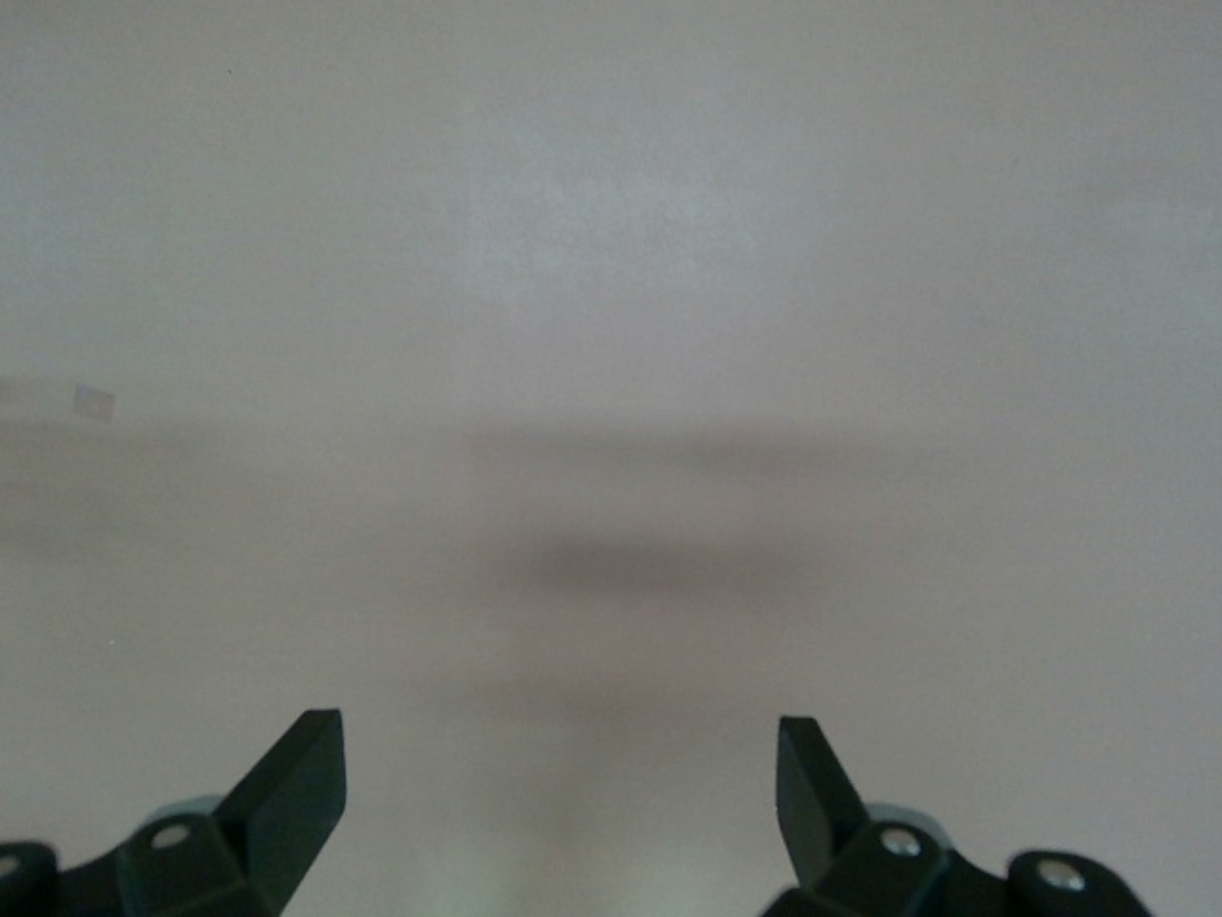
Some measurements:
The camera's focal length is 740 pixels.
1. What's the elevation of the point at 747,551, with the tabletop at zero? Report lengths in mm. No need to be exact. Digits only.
0
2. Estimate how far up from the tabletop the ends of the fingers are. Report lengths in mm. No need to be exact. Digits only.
396
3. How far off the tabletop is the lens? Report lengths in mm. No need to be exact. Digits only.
545
